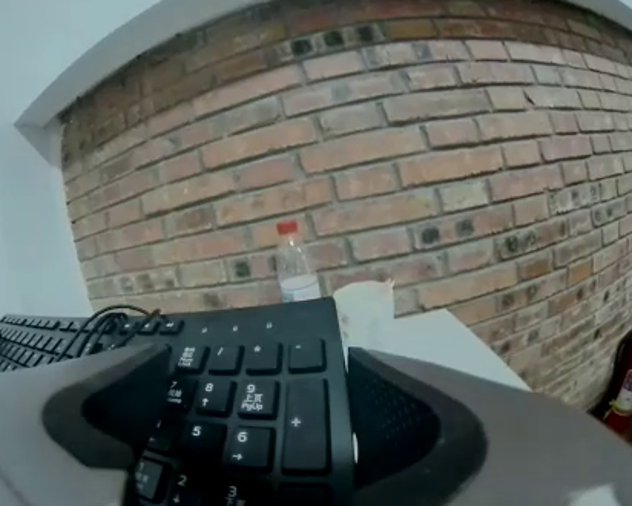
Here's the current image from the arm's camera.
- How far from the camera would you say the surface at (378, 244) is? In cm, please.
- 43.6 cm
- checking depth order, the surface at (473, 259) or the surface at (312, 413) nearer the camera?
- the surface at (312, 413)
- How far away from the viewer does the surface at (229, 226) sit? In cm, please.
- 43.1 cm
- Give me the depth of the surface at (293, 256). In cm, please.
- 36.1 cm
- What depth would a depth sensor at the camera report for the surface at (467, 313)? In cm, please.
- 46.0 cm
